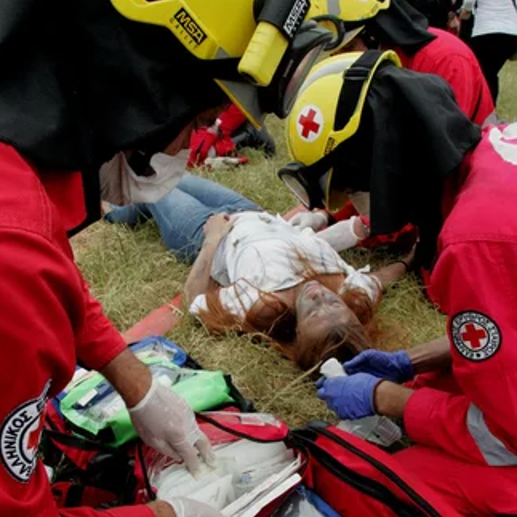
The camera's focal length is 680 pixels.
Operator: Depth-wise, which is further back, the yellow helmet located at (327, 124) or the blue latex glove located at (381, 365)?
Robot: blue latex glove
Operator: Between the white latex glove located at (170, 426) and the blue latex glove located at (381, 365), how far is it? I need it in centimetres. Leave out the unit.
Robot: 53.9
